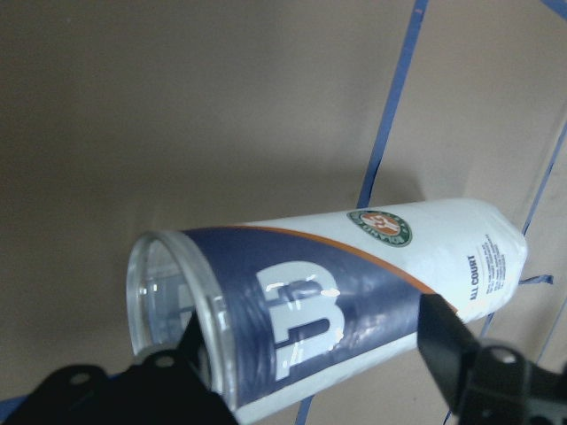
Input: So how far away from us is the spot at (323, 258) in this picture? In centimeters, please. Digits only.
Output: 15.5
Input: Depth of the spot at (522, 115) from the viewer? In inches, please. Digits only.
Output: 12.5
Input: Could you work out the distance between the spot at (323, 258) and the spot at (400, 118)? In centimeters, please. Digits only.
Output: 11.8
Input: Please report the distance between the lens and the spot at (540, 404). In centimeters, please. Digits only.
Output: 8.8
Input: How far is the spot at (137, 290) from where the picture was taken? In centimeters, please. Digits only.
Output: 16.7
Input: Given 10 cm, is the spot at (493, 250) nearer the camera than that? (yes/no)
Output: No
